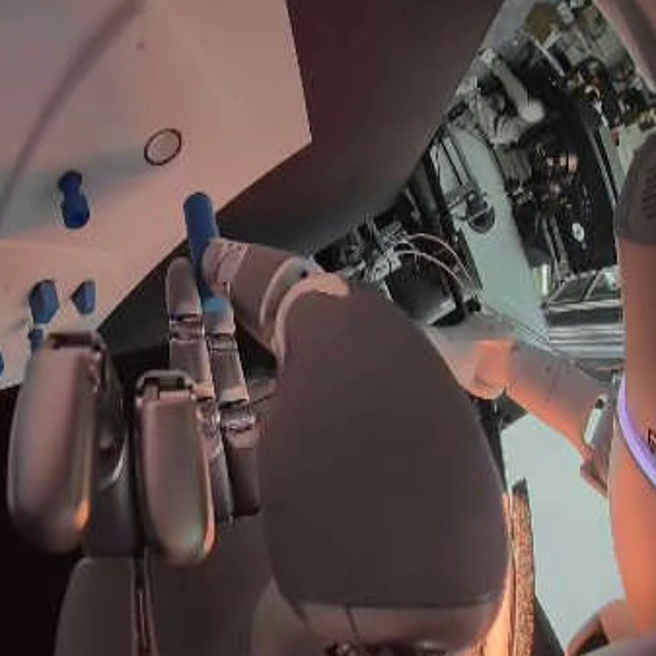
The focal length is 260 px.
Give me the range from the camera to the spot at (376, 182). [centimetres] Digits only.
41.5
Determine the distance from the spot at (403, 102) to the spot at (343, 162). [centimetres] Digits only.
8.9
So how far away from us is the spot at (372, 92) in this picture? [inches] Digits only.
7.7
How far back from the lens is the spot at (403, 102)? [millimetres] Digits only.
233
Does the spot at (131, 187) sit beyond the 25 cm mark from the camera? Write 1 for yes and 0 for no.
0
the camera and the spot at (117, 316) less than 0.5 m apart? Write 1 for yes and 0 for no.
1
